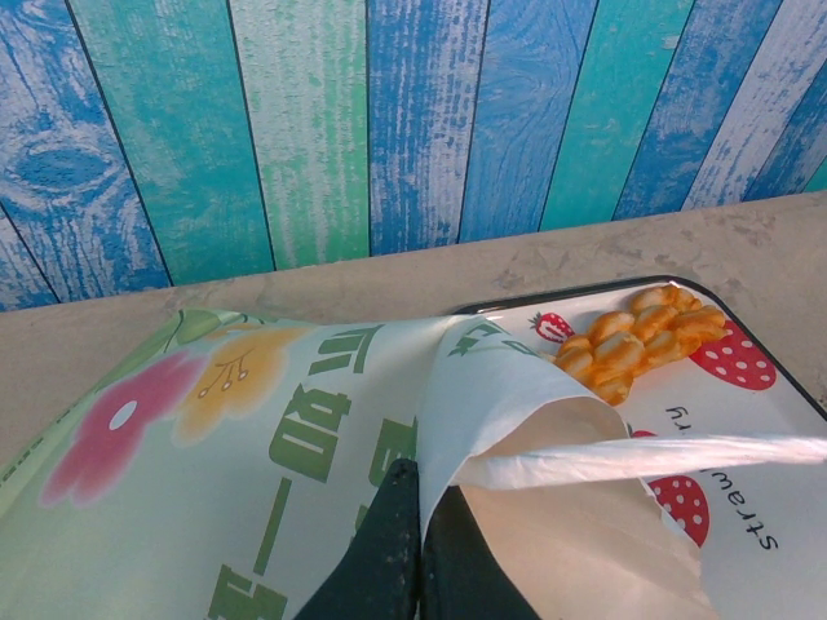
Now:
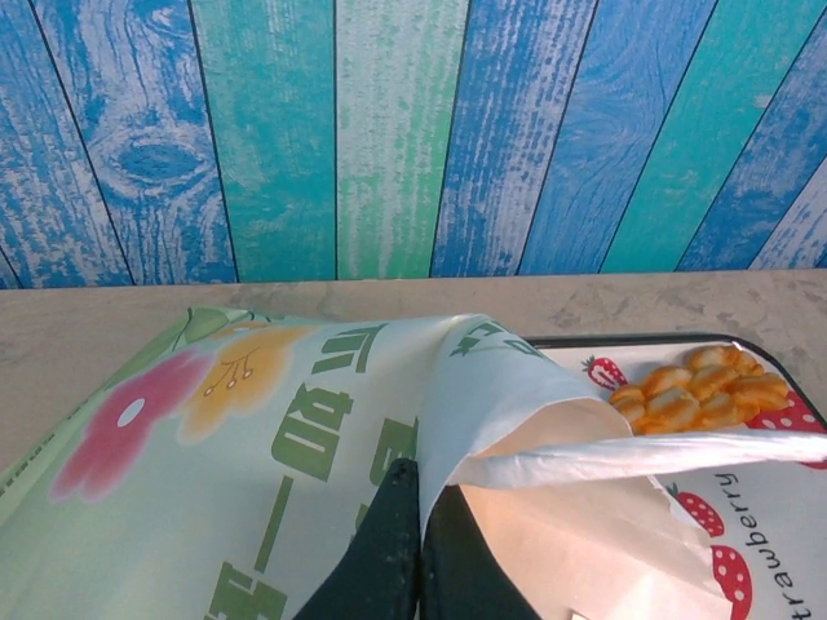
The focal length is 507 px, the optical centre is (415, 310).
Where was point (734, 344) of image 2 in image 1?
[672, 283]
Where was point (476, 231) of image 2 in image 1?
[410, 204]
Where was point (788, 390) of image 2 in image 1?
[726, 320]
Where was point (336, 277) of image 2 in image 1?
[275, 267]
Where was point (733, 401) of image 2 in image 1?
[675, 337]
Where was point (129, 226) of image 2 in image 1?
[43, 241]
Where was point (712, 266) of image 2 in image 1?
[646, 212]
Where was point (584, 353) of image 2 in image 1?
[530, 310]
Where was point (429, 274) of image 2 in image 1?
[370, 253]
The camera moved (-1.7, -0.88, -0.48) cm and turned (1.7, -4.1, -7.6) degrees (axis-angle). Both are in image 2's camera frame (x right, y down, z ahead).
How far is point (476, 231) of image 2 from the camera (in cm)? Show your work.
Match in image 1: (410, 204)
Lens distortion: small
Corrected for the turn = (410, 204) rotated by (-1.7, 4.1, 7.6) degrees = (459, 222)
Parallax in x = 459 - 476 = -17 px
Pixels from centre = 459 - 415 = 44 px
Depth = (focal length * move right - pixels from centre * move ahead) / parallax = (507 * (-1.7) - 44 * (-0.48)) / (-17) = (-861.9 - (-21.12)) / (-17) = -840.78 / (-17) = 49.5 cm
